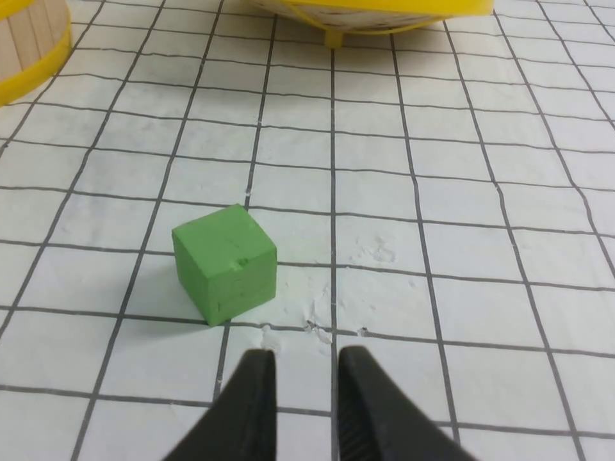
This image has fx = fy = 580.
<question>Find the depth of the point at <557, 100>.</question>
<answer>42.4 centimetres.</answer>
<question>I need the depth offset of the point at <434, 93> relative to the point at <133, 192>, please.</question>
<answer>9.9 centimetres.</answer>
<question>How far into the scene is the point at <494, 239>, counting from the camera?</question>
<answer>31.4 centimetres.</answer>
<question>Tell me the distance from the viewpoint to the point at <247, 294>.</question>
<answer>25.4 centimetres.</answer>
